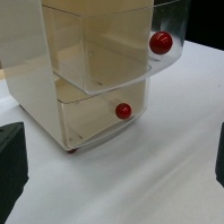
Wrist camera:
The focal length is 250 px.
Tell me how far into the scene the box at (88, 54) sits, measured from the camera.
[a] 17.1 centimeters
[b] 9.3 centimeters
-> [a] 17.1 centimeters
Is the gap between the camera and the spot at (210, 145) smaller than 10 centimeters?
[a] No
[b] Yes
-> [a] No
distance camera the spot at (56, 217)
[a] 10.5 centimeters
[b] 5.1 centimeters
[c] 21.8 centimeters
[d] 45.2 centimeters
-> [c] 21.8 centimeters
